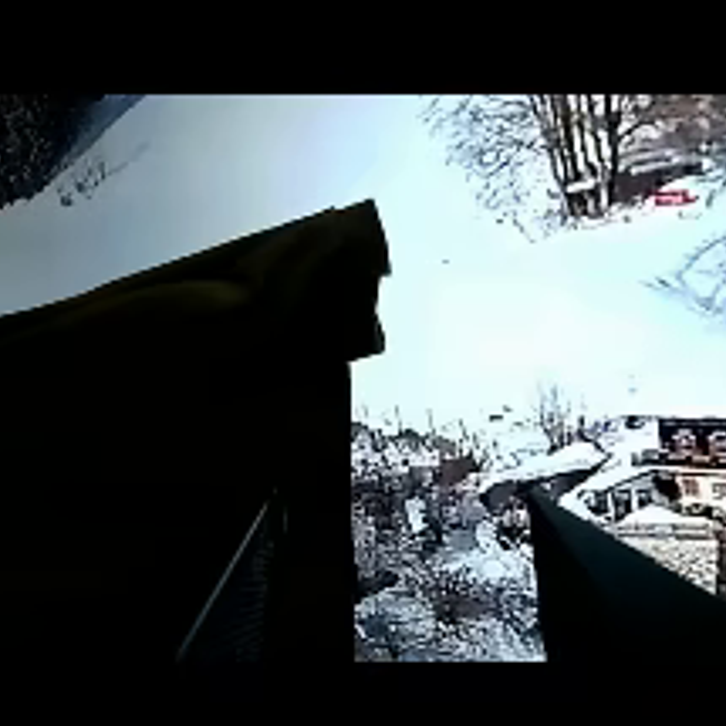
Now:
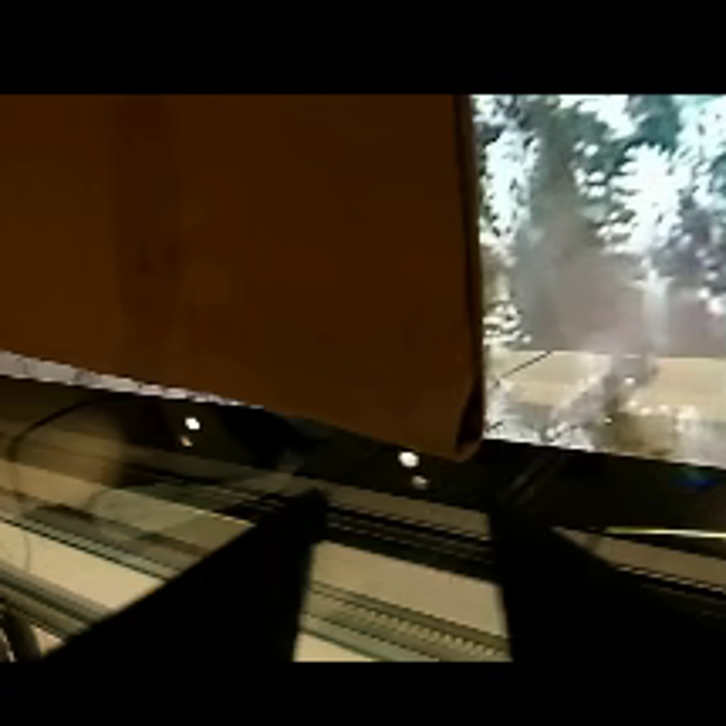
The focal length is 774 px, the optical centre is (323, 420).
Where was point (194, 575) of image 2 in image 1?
on the gripper
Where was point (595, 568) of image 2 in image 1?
on the gripper
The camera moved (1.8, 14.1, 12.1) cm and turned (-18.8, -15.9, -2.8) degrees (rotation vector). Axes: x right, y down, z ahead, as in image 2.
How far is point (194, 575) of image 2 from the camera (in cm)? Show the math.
Match in image 1: it moves with the camera, so can't triangulate
Depth ≈ 12.1 cm
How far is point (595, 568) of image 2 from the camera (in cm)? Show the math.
Match in image 1: it moves with the camera, so can't triangulate
Depth ≈ 12.4 cm
